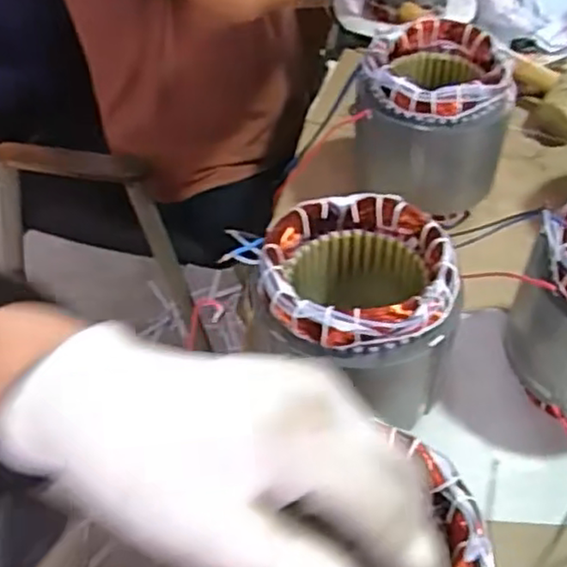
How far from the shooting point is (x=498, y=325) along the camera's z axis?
0.633 metres

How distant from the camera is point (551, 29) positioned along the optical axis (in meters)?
1.102

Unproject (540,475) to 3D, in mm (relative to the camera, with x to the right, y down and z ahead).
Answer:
(215, 160, 528)

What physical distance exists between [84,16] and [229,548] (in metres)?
1.004

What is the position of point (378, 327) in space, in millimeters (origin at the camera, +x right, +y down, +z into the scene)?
(64, 31, 442)

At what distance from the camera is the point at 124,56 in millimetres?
1089

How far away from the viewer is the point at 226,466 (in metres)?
0.197

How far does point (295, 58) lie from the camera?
1.138 metres

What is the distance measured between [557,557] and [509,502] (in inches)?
2.12

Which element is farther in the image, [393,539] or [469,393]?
[469,393]

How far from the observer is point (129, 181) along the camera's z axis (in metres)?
1.129

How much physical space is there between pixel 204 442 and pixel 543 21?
3.738 feet

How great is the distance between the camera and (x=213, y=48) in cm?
106.9

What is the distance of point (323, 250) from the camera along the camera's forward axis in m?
0.546

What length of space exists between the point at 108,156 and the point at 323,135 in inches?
18.33

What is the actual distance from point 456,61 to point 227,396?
0.632m

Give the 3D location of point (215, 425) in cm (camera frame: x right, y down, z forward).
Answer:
(-2.0, 4.4, 20.5)

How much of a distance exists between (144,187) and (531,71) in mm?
617

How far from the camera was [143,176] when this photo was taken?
1.134 metres
